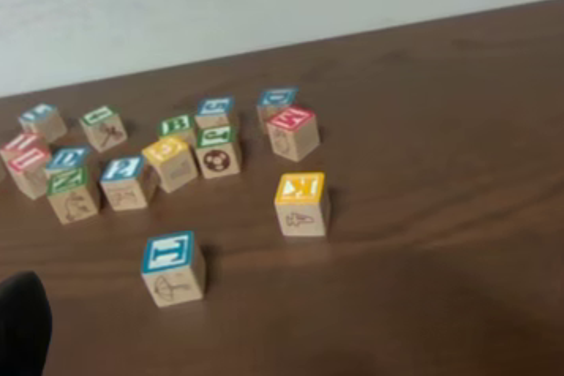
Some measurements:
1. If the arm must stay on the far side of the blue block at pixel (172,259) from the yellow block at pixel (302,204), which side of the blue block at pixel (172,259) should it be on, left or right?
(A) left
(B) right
A
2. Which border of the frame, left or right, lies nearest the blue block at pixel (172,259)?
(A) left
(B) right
A
